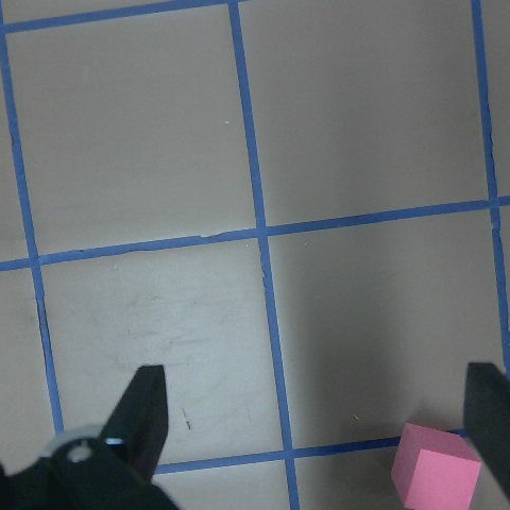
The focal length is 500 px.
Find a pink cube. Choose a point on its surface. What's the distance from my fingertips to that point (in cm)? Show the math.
Where the fingertips would meet: at (315, 374), depth: about 15.9 cm
Pink cube: at (435, 480), depth: about 46.4 cm
Ahead = object depth - fingertip depth = 46.4 - 15.9 = 30.5 cm
Right of the fingertips: about 13.4 cm
Down from the fingertips: about 17.4 cm
Total distance = sqrt(ahead^2 + right^2 + down^2) = sqrt(30.5^2 + 13.4^2 + 17.4^2) = 37.6 cm
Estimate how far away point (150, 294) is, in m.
0.515
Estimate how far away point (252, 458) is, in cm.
52.5
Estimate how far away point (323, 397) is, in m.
0.520
